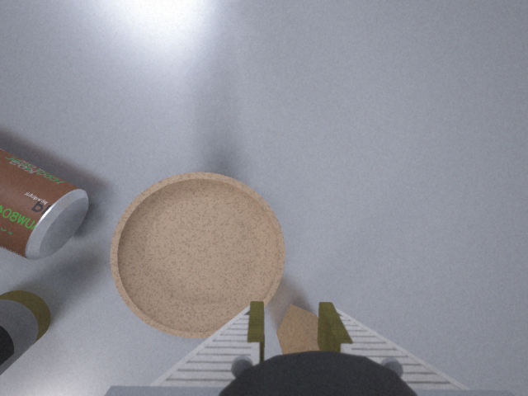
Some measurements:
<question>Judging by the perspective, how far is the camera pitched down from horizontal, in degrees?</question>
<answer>about 80°</answer>
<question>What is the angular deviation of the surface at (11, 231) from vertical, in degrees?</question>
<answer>about 80°</answer>
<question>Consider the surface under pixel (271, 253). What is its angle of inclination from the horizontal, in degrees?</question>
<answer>about 37°</answer>
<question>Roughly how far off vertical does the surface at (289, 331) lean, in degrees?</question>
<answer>about 0°</answer>
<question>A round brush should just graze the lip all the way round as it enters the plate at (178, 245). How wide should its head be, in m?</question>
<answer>about 0.12 m</answer>
